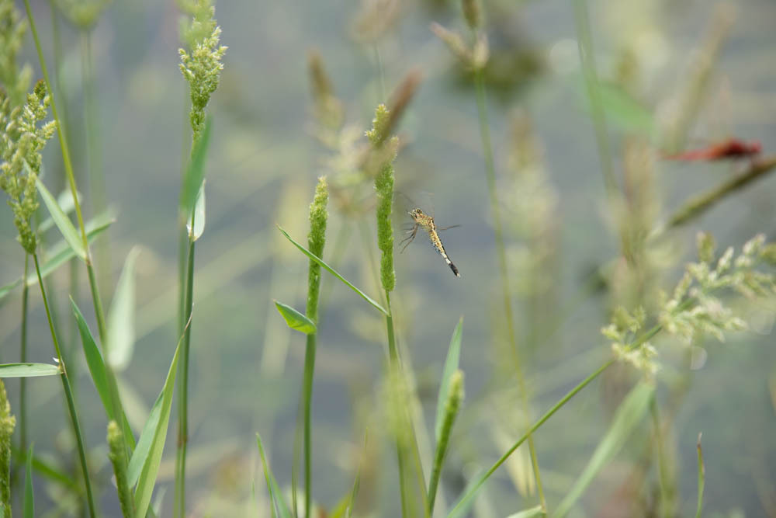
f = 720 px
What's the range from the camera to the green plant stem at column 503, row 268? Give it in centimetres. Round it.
Around 32 centimetres.
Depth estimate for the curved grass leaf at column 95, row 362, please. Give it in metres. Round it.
Around 0.25 metres.
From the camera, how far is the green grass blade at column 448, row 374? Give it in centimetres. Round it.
Around 28 centimetres.
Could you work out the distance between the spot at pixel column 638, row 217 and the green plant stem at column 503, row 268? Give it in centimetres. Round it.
Around 14 centimetres.
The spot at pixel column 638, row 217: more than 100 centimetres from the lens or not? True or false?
False.
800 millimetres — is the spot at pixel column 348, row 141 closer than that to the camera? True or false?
True.
